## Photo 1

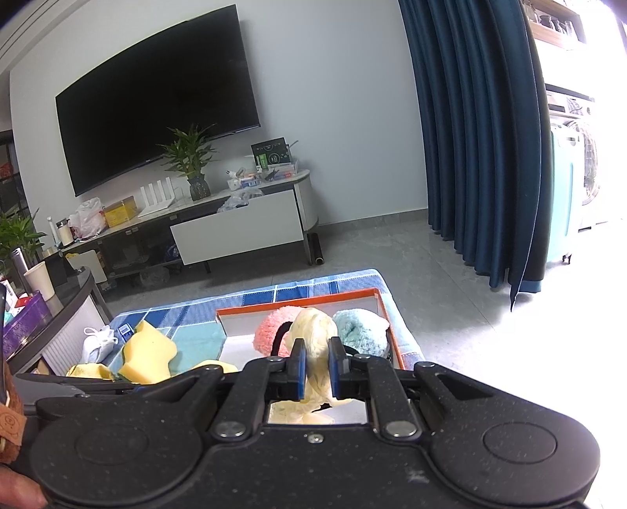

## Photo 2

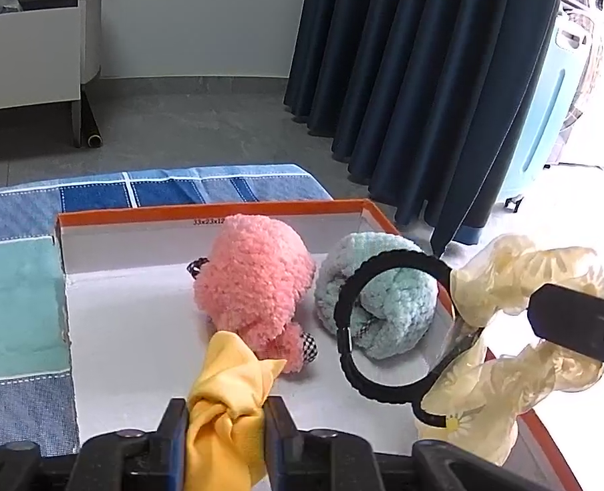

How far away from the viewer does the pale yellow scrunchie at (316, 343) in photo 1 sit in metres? Roughly 0.13 m.
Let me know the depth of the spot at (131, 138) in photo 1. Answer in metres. Roughly 1.33 m.
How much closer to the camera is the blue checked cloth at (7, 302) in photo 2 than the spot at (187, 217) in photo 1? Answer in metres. 1.03 m.
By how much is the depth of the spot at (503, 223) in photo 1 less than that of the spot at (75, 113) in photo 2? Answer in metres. 0.33 m.
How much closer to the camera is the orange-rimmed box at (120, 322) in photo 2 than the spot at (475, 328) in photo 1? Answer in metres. 0.56 m.
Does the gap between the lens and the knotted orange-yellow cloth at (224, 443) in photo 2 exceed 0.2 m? No.
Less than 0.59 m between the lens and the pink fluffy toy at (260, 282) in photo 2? Yes.
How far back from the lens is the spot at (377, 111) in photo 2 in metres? Roughly 1.25 m.
